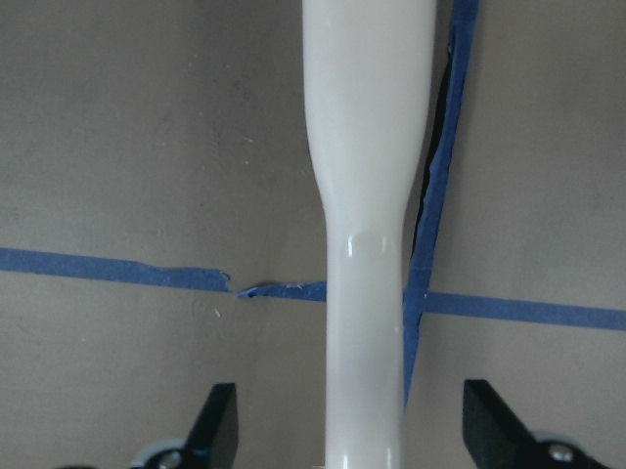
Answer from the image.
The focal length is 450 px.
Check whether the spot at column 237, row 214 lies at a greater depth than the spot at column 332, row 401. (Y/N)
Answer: Y
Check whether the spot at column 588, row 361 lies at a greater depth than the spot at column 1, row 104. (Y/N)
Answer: Y
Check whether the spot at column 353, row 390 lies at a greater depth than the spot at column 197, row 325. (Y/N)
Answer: N
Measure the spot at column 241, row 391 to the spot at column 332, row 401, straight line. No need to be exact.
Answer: Somewhere around 86 millimeters.
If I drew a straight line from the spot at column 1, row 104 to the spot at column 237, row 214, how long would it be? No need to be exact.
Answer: Estimated: 101 millimeters.
